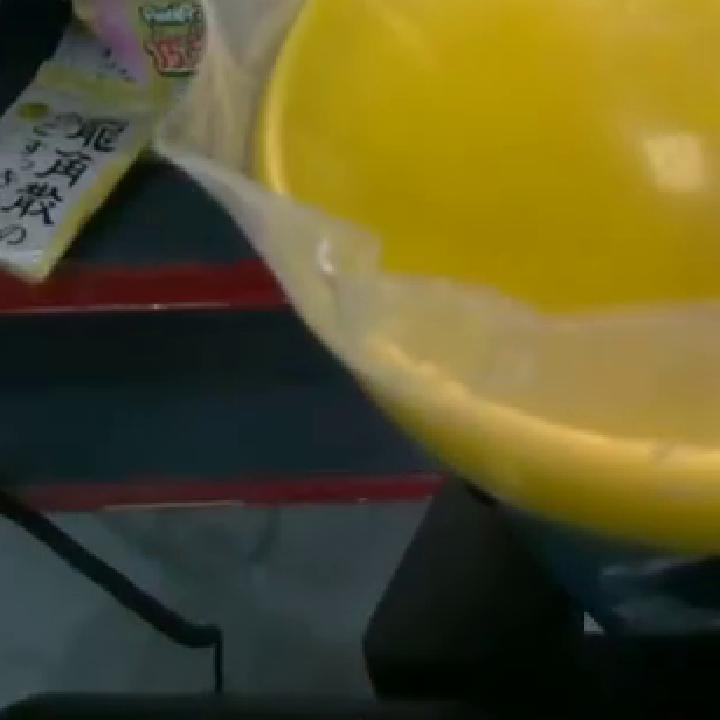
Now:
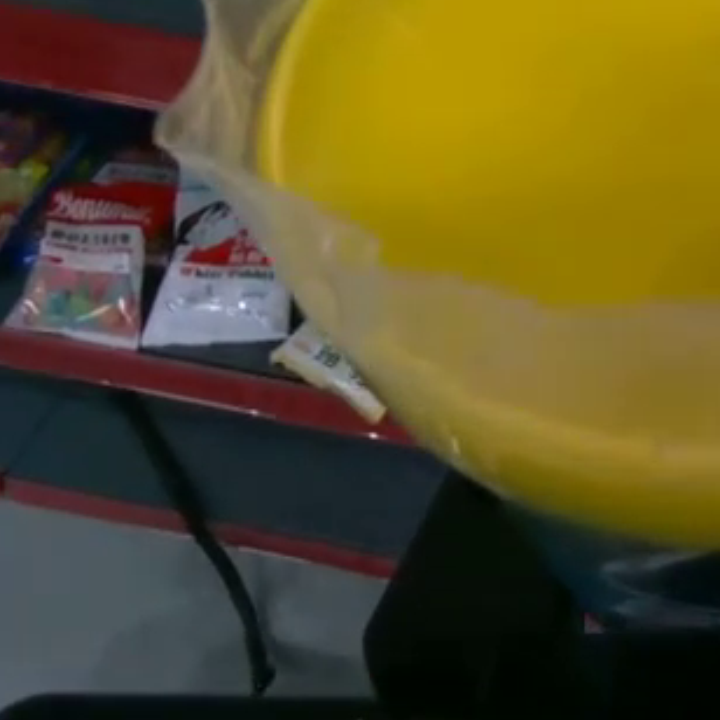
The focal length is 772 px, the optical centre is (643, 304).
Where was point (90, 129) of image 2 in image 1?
out of view
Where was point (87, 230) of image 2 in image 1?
out of view
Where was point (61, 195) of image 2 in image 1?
out of view
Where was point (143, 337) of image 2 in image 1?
out of view
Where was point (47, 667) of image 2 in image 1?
out of view
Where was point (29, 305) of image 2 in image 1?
out of view
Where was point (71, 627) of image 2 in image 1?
out of view
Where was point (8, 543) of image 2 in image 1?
out of view
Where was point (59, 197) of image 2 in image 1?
out of view
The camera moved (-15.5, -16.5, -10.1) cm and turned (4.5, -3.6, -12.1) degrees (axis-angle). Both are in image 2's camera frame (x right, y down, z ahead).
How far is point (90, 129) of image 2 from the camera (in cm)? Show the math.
Same point in image 1: out of view, so can't triangulate
Depth by eye ≈ 82.9 cm
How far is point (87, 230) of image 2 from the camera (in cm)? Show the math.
Same point in image 1: out of view, so can't triangulate
Depth by eye ≈ 75.0 cm
